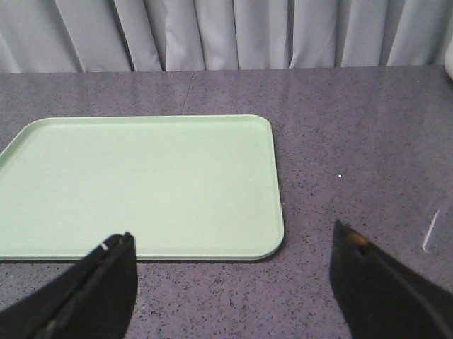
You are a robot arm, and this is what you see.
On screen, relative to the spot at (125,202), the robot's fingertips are lower.
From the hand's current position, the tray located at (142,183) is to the left.
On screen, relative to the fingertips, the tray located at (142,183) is higher.
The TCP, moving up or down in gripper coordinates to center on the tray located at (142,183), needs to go 11 cm down.
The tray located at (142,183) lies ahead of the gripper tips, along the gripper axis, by 30 cm.
